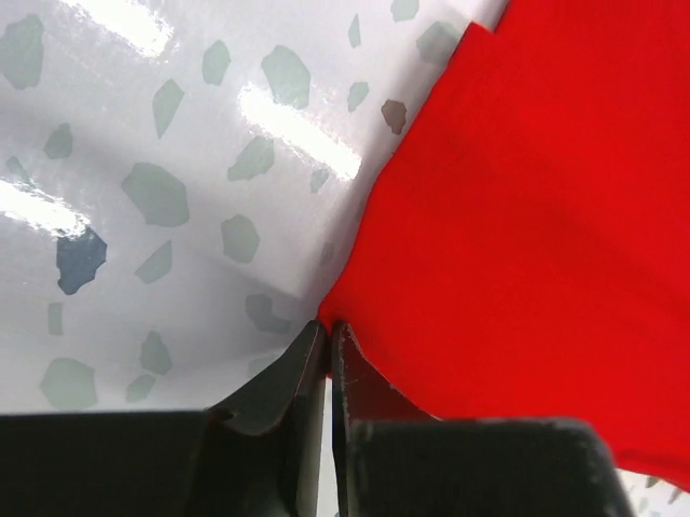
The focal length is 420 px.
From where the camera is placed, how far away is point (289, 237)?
13.7 cm

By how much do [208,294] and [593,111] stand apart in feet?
0.509

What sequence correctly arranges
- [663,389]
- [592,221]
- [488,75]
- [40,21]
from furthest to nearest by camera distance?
1. [663,389]
2. [592,221]
3. [488,75]
4. [40,21]

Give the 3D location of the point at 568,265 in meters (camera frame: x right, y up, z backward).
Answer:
(0.091, -0.001, -0.175)

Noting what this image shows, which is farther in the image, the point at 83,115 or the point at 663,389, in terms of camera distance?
the point at 663,389

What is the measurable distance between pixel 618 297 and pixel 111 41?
21.4 cm

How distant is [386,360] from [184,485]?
5.35 inches

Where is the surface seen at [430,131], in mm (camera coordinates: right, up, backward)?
(26, 43, -139)

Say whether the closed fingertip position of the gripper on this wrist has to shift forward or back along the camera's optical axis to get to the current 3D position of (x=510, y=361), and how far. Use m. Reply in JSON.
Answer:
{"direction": "forward", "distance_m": 0.036}

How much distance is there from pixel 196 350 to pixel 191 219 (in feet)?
0.146

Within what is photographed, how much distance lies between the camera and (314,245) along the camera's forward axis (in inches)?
5.54

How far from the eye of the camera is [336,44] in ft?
0.405

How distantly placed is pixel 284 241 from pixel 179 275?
0.034 m

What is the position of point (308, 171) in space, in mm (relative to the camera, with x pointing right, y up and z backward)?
(-14, 28, -133)

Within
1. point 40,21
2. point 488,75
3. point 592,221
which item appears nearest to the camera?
point 40,21

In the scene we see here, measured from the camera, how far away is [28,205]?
0.360ft

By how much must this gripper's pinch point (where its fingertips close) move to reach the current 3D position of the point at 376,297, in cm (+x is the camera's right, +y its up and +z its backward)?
(1.7, 1.2, -0.3)

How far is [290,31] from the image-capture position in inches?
4.65

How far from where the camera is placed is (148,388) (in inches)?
5.39

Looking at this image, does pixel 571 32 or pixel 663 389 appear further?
pixel 663 389

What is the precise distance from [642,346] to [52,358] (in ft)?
0.823

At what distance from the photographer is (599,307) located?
190mm

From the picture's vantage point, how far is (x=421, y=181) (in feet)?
0.471

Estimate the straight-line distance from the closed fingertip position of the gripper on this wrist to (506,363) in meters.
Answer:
0.086

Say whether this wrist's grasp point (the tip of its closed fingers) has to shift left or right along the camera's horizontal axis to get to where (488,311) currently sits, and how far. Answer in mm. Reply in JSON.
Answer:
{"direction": "right", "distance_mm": 64}

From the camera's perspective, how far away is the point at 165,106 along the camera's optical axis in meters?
0.113

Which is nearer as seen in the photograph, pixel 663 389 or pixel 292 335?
pixel 292 335
